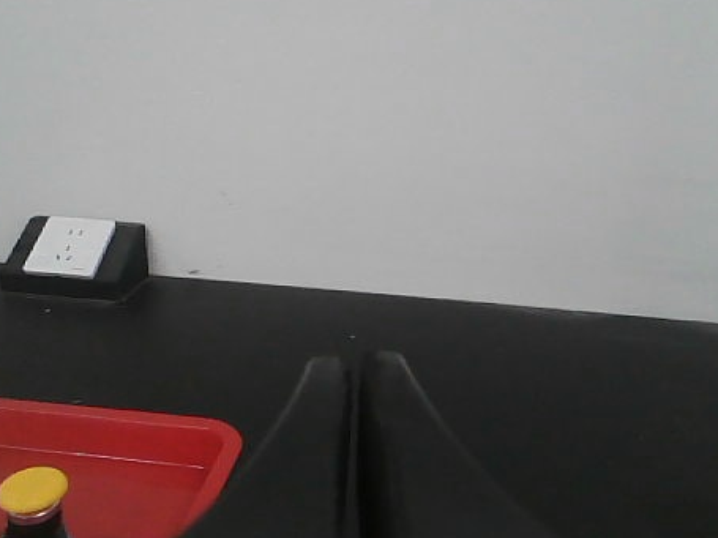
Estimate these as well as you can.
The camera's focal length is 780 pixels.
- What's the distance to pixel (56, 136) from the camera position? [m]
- approximately 0.948 metres
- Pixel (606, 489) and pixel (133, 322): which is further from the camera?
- pixel (133, 322)
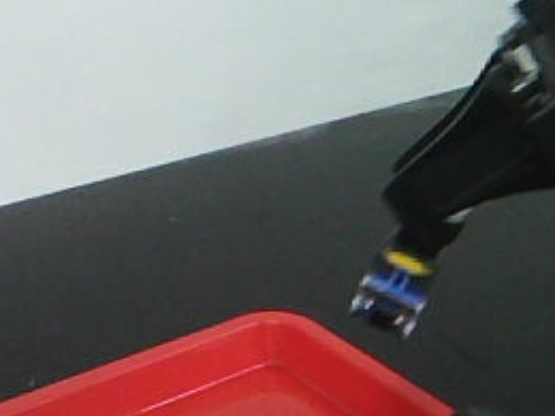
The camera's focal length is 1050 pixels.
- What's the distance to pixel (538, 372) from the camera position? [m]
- approximately 0.734 metres
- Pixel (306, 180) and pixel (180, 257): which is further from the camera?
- pixel (306, 180)
